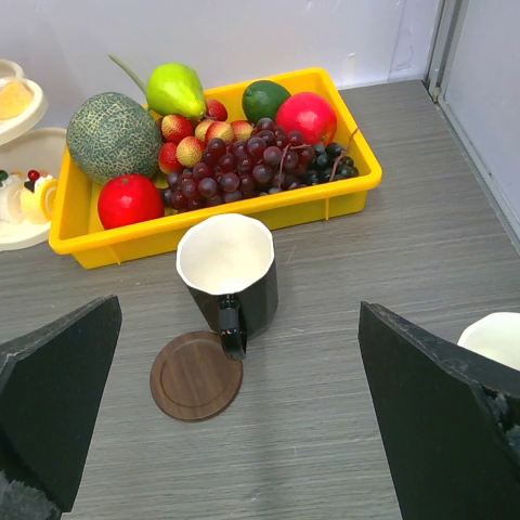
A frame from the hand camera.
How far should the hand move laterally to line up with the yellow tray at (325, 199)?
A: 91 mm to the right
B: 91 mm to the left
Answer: A
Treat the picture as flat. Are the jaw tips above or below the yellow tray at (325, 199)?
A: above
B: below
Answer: B
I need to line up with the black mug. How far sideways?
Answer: 15 mm to the left
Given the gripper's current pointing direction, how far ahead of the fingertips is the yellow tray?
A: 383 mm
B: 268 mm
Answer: B
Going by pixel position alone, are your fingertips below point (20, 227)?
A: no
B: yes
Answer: B
